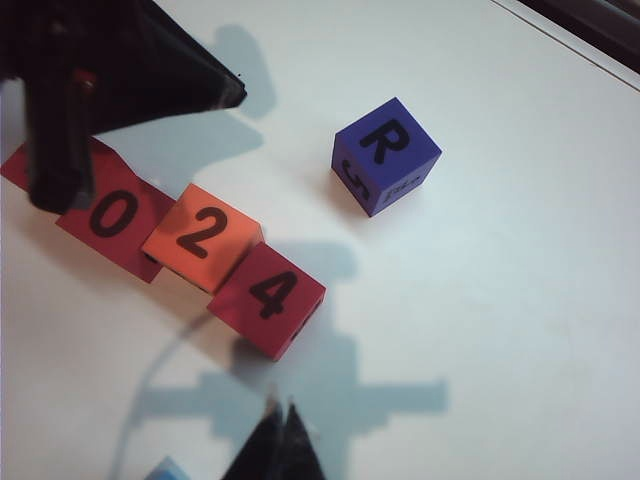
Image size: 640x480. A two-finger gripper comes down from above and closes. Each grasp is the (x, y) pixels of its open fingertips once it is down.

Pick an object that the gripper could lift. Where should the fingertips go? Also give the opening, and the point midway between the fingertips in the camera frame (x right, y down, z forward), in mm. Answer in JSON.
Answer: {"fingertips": [[342, 120], [412, 216]], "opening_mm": 87, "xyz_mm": [36, -51, 324]}

